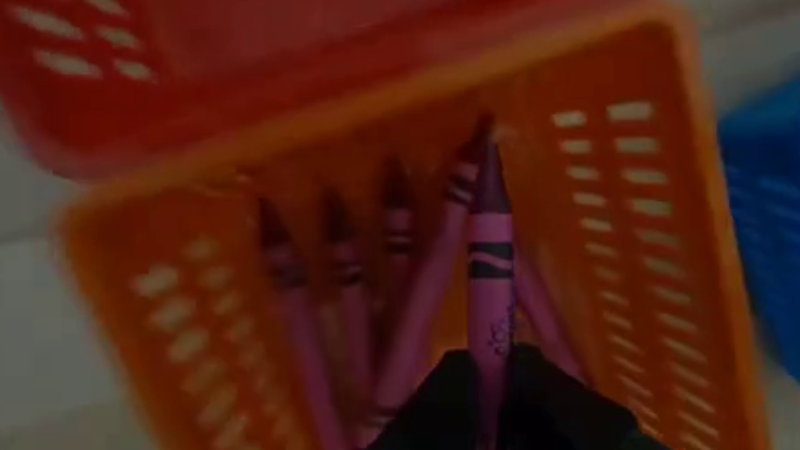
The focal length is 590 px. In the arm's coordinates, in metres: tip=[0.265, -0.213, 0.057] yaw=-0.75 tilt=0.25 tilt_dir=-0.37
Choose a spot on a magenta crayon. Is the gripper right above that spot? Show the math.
Magenta crayon: at (487, 285)
Where the gripper would land: (444, 303)
Error right in the image ≈ -0.005 m (measured in the arm's xy plane; from this camera angle, the point appears right of the landing spot)
Error up in the image ≈ 0.020 m
Image right, in the arm's axes = (cos(yaw), sin(yaw)) = (cos(-0.75), sin(-0.75)) = (0.732, -0.682)
Image up, in the arm's axes = (-sin(yaw), cos(yaw)) = (0.682, 0.732)
Move = error right × image right + error up × image up = -0.005 × (0.732, -0.682) + 0.020 × (0.682, 0.732) = (0.010, 0.018) m
New position = tip + move = (0.265, -0.213) + (0.010, 0.018) = (0.275, -0.195) m
Length of the move = √(0.010² + 0.018²) = 0.021 m
Lined up (within 0.02 m)? 0.021 ≥ 0.02, so no
